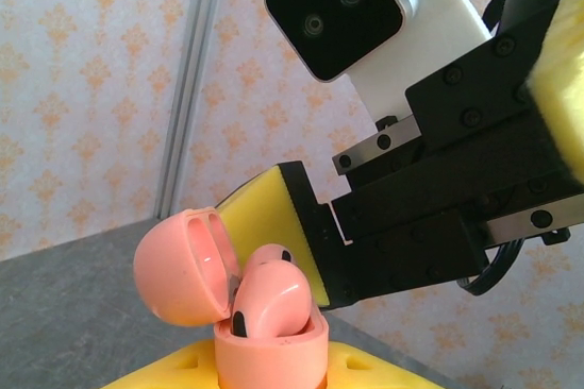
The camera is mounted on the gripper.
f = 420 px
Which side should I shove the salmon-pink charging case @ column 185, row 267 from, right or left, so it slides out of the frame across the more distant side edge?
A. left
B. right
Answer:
A. left
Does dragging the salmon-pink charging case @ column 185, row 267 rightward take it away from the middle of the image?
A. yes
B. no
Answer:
B. no
